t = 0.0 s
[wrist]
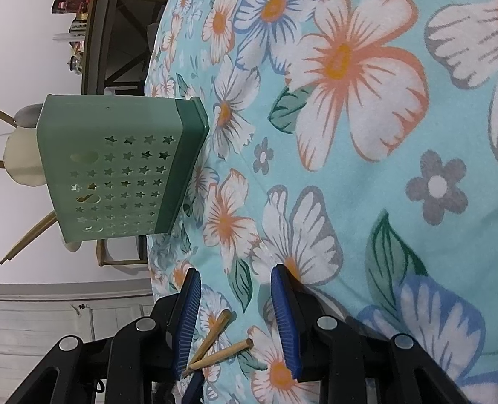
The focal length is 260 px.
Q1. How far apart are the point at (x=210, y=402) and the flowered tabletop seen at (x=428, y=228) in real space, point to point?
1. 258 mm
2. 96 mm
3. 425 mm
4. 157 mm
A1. 1. 258 mm

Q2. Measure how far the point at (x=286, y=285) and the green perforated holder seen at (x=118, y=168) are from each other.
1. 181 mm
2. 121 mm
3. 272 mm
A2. 1. 181 mm

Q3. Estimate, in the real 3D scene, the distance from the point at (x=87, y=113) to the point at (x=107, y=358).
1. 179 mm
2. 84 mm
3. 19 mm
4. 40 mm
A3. 1. 179 mm

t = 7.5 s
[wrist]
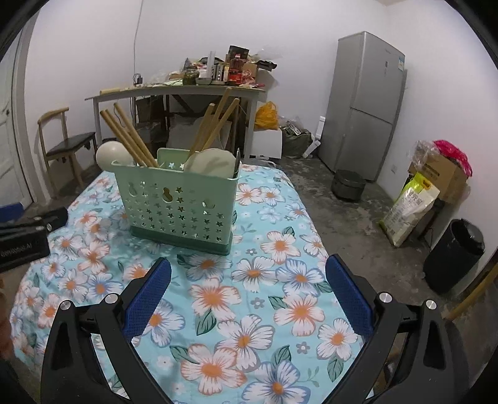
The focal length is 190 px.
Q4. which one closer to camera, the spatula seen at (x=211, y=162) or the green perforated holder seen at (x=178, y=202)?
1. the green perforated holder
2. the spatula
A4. 2. the spatula

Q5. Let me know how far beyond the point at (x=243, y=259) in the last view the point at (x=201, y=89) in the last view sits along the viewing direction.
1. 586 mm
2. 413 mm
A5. 1. 586 mm

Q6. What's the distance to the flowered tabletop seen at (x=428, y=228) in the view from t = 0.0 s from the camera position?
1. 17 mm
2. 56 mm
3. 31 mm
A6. 2. 56 mm

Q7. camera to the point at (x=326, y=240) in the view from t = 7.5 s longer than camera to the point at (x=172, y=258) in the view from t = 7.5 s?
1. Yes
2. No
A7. 1. Yes

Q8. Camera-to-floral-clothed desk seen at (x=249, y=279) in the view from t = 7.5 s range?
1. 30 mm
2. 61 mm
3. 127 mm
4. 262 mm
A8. 4. 262 mm

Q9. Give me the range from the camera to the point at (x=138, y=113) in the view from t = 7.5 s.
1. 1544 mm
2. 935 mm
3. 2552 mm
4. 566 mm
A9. 1. 1544 mm

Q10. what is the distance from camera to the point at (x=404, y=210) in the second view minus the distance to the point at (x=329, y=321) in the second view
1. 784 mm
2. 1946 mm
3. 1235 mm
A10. 1. 784 mm

